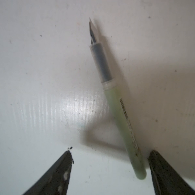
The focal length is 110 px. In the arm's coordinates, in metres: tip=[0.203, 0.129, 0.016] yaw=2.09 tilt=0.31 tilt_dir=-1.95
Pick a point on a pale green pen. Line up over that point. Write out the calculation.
Pale green pen: pixel (121, 110)
Going straight down, the gripper lands at: (111, 148)
Error right in the picture ~ 0.009 m
Error up in the picture ~ 0.040 m
Picture right, in the arm's axes = (cos(yaw), sin(yaw)) = (cos(2.09), sin(2.09)) = (-0.496, 0.868)
Picture up, in the arm's axes = (-sin(yaw), cos(yaw)) = (-0.868, -0.496)
Move = error right * picture right + error up * picture up = 0.009 * (-0.496, 0.868) + 0.040 * (-0.868, -0.496) = (-0.039, -0.012) m
Goal = tip + move = (0.203, 0.129) + (-0.039, -0.012) = (0.164, 0.117) m
Length of the move = sqrt((-0.039)**2 + (-0.012)**2) = 0.041 m
Lined up before moving (within 0.02 m)? 0.041 >= 0.02, so no
